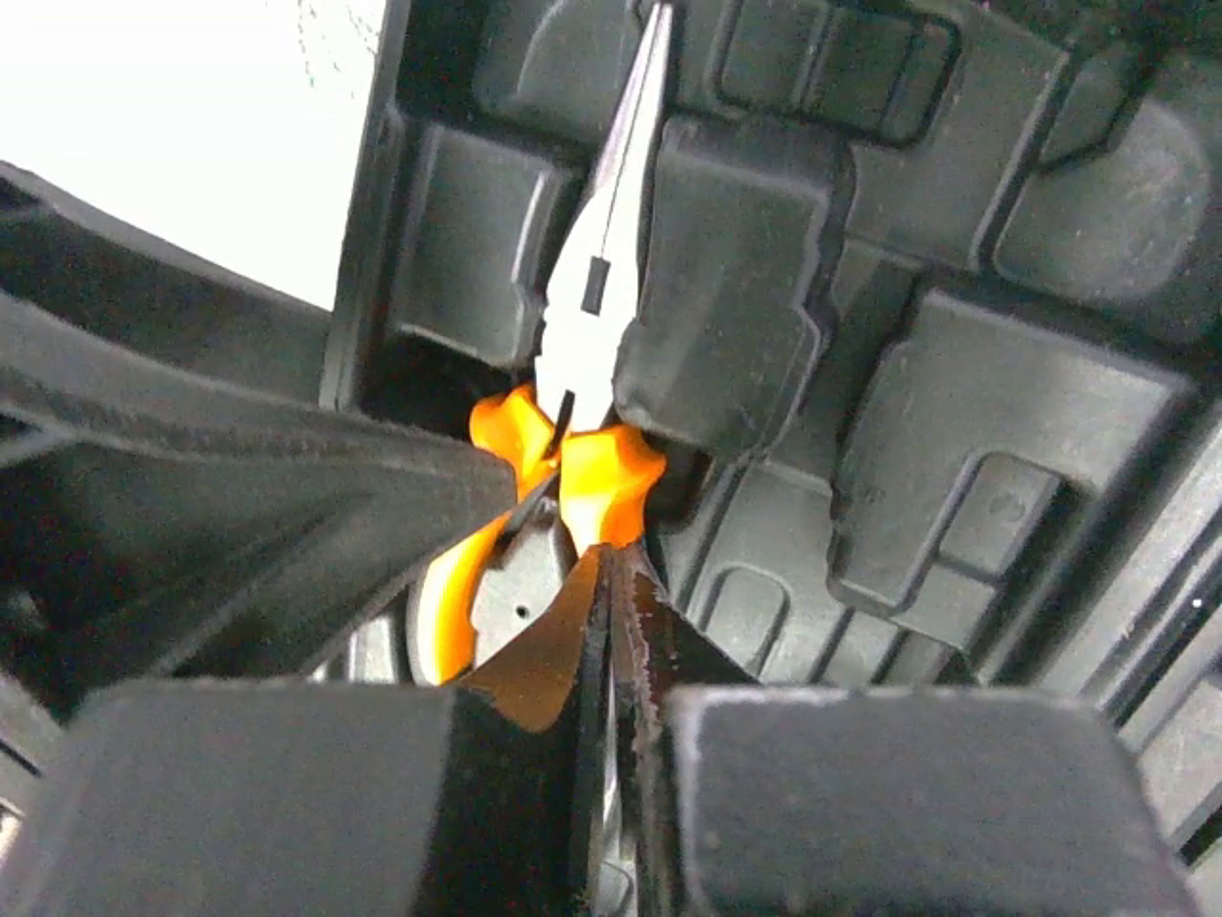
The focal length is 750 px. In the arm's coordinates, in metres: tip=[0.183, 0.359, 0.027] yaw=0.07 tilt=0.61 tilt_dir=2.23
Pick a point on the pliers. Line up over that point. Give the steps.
Pliers: at (554, 428)
Going straight down, the gripper lands at: (639, 529)
Gap right in the picture ≈ -0.013 m
Gap up in the picture ≈ 0.026 m
Picture right, in the arm's axes = (cos(yaw), sin(yaw)) = (cos(0.07), sin(0.07)) = (0.998, 0.070)
Picture up, in the arm's axes = (-sin(yaw), cos(yaw)) = (-0.070, 0.998)
Move = gap right × picture right + gap up × picture up = -0.013 × (0.998, 0.070) + 0.026 × (-0.070, 0.998) = (-0.015, 0.025) m
Target = tip + move = (0.183, 0.359) + (-0.015, 0.025) = (0.168, 0.384) m
Distance to move = √((-0.015)² + 0.025²) = 0.029 m
Lined up before moving (within 0.02 m)? 0.029 ≥ 0.02, so no
